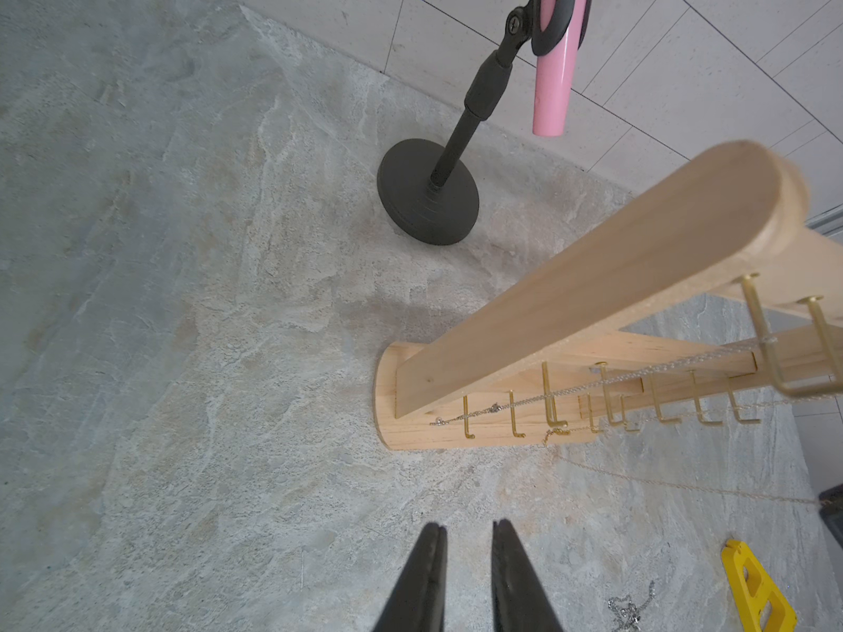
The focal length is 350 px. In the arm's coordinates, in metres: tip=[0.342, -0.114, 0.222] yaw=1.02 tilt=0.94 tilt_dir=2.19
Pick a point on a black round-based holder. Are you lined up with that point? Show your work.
Black round-based holder: pixel (427, 203)
Going straight down, the gripper lands at: (341, 497)
Error right in the picture ≈ 0.047 m
Error up in the picture ≈ 0.256 m
Picture right, in the arm's axes = (cos(yaw), sin(yaw)) = (cos(1.02), sin(1.02)) = (0.523, 0.852)
Picture up, in the arm's axes = (-sin(yaw), cos(yaw)) = (-0.852, 0.523)
Move = error right × picture right + error up × picture up = 0.047 × (0.523, 0.852) + 0.256 × (-0.852, 0.523) = (-0.194, 0.174) m
Goal = tip + move = (0.342, -0.114) + (-0.194, 0.174) = (0.148, 0.060) m
Distance to move = √((-0.194)² + 0.174²) = 0.261 m
Lined up (within 0.02 m)? 0.261 ≥ 0.02, so no
